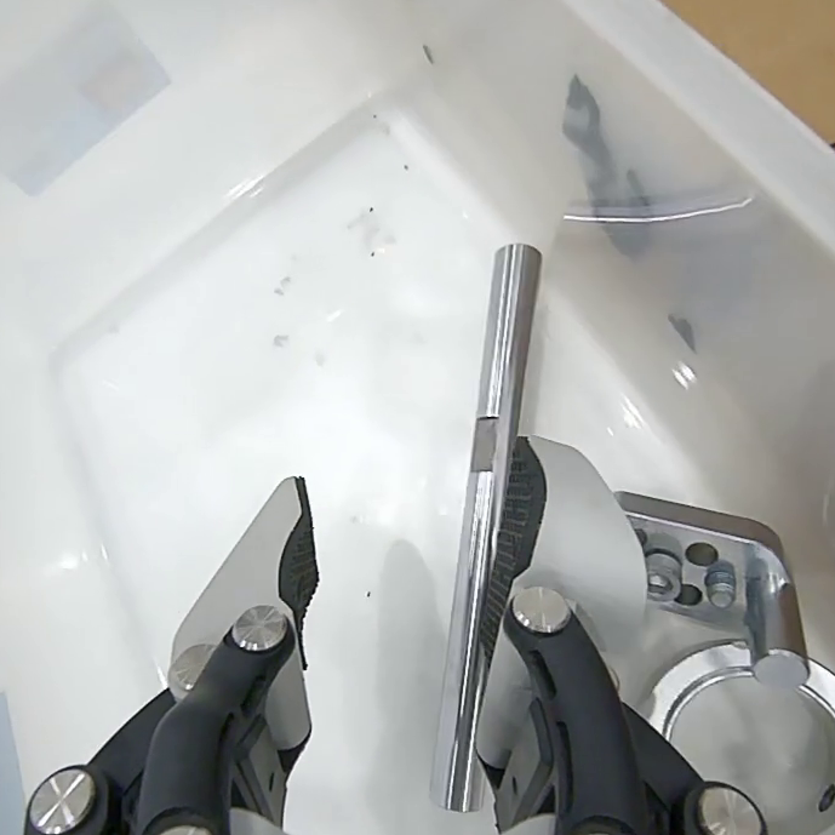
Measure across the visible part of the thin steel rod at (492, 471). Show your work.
Actual size ≈ 15.3 cm
Opposite edges: (455, 811), (517, 243)
Size in the image = √((517 − 455)² + (811 − 243)²) = 571 px
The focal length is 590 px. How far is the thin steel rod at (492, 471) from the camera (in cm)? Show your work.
Distance from the camera = focal length × actual size / size in the image = 590 × 15.3 / 571 = 15.8 cm
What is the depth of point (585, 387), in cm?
16.2
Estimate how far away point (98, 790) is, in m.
0.071
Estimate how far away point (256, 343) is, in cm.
20.5
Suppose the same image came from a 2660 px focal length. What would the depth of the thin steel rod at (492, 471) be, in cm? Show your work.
Distance from the camera = focal length × actual size / size in the image = 2660 × 15.3 / 571 = 71.3 cm
